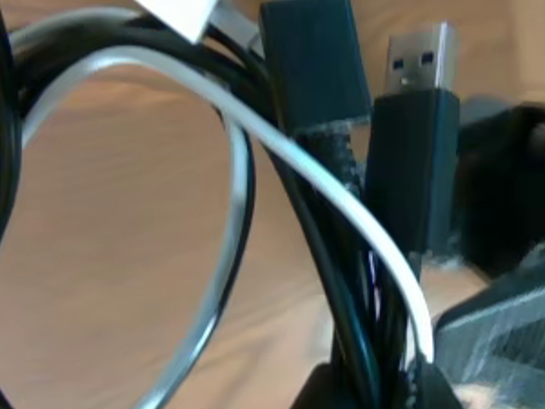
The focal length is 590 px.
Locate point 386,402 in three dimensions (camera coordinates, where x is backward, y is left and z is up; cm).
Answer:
(-8.7, -1.7, -2.9)

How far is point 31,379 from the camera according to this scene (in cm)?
31.8

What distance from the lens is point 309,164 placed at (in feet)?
0.304

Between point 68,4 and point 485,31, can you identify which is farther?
point 485,31

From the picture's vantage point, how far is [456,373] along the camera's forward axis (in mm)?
125

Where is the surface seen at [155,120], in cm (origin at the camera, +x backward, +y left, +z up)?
(-37.1, 6.8, 5.0)

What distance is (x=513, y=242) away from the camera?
0.194m

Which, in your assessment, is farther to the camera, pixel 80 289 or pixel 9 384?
pixel 80 289

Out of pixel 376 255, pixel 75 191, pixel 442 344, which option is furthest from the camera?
pixel 75 191

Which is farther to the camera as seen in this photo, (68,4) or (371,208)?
(68,4)

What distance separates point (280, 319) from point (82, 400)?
0.158 m

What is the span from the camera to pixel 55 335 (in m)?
0.327

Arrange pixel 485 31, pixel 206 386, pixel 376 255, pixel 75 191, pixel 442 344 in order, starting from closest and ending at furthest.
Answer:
pixel 376 255 < pixel 442 344 < pixel 75 191 < pixel 206 386 < pixel 485 31

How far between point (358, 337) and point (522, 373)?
6.5cm

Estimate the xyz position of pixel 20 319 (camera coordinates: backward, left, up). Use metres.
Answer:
(-0.314, 0.120, -0.055)

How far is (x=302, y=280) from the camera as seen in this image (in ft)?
1.545

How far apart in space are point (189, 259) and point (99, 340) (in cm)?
7.4

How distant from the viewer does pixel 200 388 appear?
39.7 cm

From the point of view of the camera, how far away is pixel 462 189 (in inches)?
7.72

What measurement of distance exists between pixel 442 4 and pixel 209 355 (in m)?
0.485

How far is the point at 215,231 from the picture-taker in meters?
0.406

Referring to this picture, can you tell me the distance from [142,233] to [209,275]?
59 mm

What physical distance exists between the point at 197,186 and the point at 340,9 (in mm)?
308
